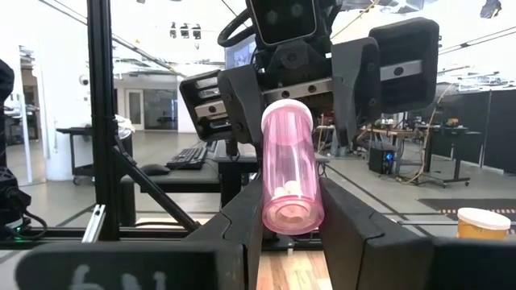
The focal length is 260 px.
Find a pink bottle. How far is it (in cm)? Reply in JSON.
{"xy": [293, 217], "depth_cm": 9.3}
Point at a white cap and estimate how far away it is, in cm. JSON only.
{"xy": [484, 218], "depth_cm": 28.7}
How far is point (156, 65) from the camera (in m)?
4.772
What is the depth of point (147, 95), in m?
4.895
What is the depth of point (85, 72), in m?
3.780
